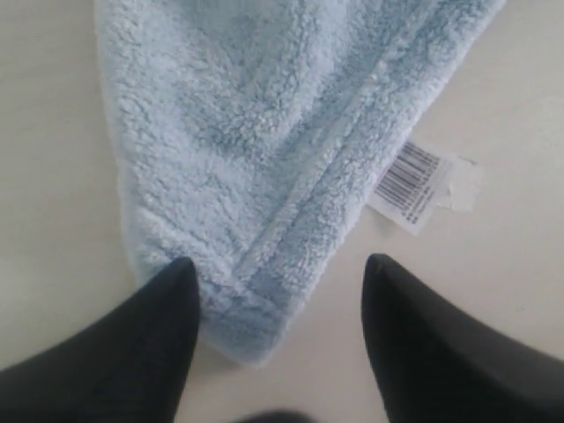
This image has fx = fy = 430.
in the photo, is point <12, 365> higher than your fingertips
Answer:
No.
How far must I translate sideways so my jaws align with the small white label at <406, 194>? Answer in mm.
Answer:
Approximately 42 mm right.
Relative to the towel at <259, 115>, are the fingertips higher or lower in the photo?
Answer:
The fingertips are lower in the photo.
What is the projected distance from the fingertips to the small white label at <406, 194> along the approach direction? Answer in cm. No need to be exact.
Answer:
About 4 cm.
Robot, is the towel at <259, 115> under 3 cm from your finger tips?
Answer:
No.
